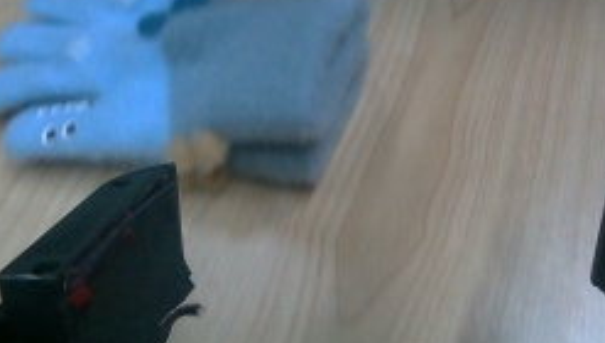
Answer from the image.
quick q: the gloves at column 189, row 89 farther from cam than the spot at column 118, row 8? True or false? -> false
camera to the spot at column 535, row 231 distance pls -> about 14.3 cm
Out of the spot at column 106, row 153 and the spot at column 400, row 282, which is closer in? -> the spot at column 400, row 282
Which is closer to the camera if you compare the spot at column 84, row 28 and the spot at column 89, row 226? -> the spot at column 89, row 226
How far off is the spot at column 309, row 42 from whoever took this picture? -> about 15.0 cm
What is the direct line distance between the gloves at column 189, row 89 and the spot at column 118, row 8? -> about 5.2 cm
From the spot at column 309, row 42, how far is the spot at column 89, row 226? -> about 9.0 cm
What's the straight distance from the spot at column 535, row 231 over to the spot at column 400, row 282? -> about 4.1 cm
